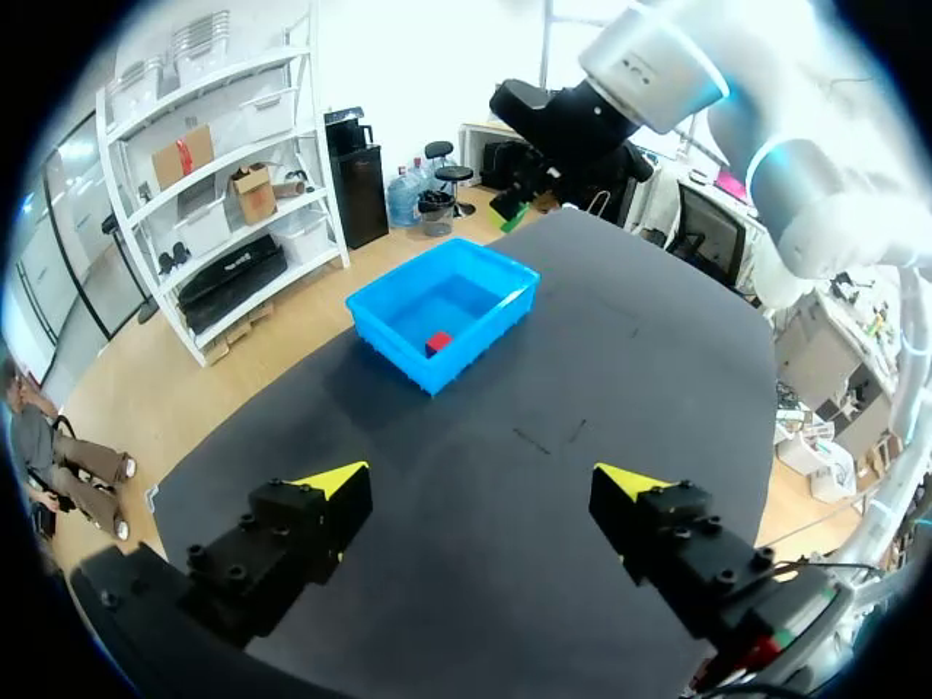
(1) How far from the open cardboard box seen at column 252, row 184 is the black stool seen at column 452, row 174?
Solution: 58.4 inches
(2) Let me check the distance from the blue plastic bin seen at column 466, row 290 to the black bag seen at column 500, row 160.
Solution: 101.7 inches
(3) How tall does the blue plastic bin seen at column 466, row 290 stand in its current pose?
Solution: 2.8 inches
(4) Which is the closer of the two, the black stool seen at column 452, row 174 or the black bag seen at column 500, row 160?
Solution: The black stool
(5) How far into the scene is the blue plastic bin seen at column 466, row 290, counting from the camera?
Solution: 19.8 inches
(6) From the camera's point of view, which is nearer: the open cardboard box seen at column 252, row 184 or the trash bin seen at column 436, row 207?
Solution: The open cardboard box
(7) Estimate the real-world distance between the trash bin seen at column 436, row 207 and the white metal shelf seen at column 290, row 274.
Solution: 41.0 inches
